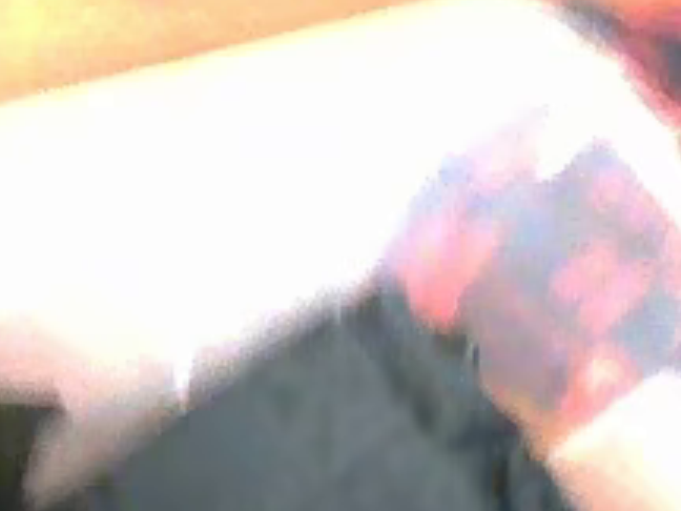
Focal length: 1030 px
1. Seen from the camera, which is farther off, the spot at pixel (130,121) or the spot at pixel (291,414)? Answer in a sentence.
I think the spot at pixel (291,414).
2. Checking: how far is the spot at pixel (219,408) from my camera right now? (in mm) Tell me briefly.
About 281mm from the camera.
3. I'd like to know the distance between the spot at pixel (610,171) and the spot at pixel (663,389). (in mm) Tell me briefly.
~54mm
